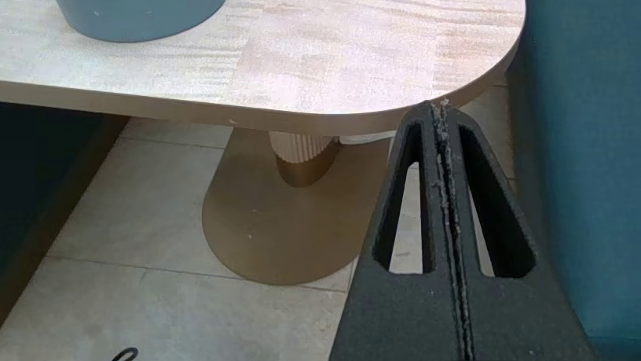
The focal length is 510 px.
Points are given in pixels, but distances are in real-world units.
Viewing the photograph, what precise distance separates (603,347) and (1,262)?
99.7 cm

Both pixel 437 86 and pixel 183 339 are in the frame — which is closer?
pixel 437 86

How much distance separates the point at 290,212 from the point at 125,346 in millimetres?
398

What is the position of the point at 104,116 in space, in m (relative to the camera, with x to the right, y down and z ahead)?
(-0.487, -0.148, 1.227)

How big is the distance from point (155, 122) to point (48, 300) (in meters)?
0.478

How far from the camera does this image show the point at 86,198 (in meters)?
1.220

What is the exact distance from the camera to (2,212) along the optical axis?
3.209 feet

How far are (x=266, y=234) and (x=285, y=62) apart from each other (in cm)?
80.5

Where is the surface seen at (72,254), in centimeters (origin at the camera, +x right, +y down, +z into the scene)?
(-50.4, 14.9, 113.8)

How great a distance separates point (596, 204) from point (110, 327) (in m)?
0.892

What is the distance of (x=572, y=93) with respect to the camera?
734mm

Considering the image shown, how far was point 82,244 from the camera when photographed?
115.2cm

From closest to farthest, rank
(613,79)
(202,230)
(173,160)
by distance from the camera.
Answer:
(613,79)
(202,230)
(173,160)

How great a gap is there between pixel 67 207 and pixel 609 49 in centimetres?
112.3

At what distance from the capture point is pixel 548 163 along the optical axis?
27.41 inches

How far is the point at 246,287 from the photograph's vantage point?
106.9cm

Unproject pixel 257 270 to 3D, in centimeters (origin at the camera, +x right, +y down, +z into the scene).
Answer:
(-12.3, 18.1, 107.6)

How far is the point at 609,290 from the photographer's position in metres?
0.556

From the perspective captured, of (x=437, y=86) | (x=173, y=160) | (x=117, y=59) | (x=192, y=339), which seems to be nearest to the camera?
(x=437, y=86)

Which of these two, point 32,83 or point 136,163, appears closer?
point 32,83

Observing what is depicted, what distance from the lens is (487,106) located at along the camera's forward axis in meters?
1.269

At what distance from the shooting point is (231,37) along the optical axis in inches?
14.39

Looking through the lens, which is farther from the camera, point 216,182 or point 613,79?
point 216,182
